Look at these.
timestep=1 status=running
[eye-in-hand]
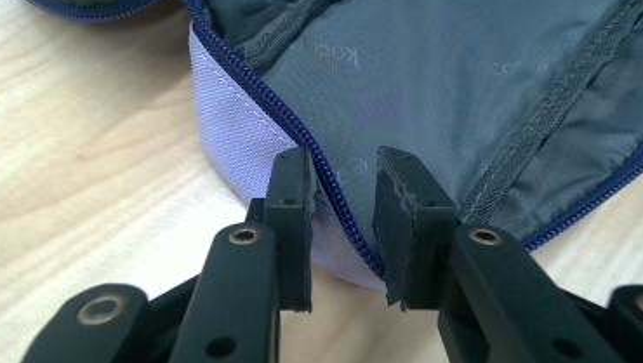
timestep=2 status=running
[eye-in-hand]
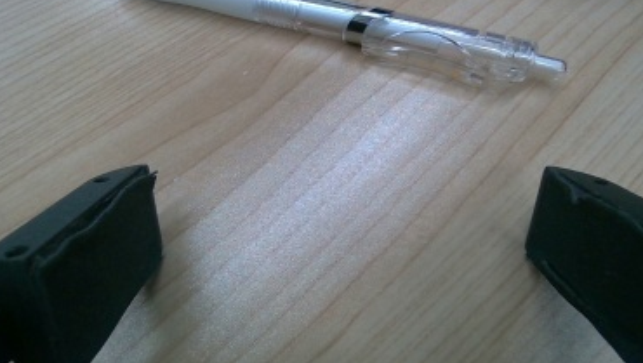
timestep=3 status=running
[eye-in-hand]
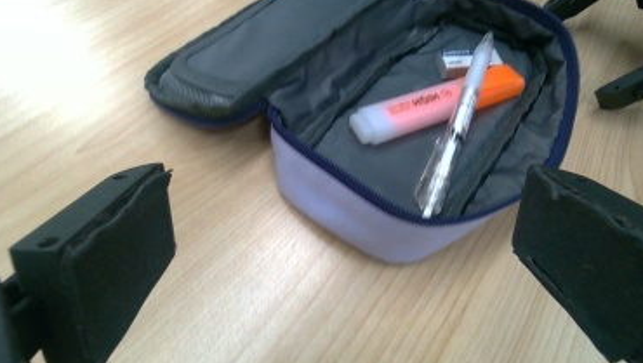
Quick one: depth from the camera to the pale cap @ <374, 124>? approx. 226 mm
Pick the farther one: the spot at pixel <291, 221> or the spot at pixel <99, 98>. the spot at pixel <99, 98>
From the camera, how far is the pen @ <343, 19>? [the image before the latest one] approx. 116 mm
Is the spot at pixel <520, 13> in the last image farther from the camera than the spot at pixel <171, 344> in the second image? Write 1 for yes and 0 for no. 1
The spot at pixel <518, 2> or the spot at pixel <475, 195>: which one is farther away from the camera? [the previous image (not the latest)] the spot at pixel <518, 2>
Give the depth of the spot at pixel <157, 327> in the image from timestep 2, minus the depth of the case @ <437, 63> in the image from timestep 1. -49 mm
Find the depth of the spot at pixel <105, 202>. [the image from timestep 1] approx. 125 mm
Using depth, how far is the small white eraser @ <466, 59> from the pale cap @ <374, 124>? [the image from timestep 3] approx. 98 mm
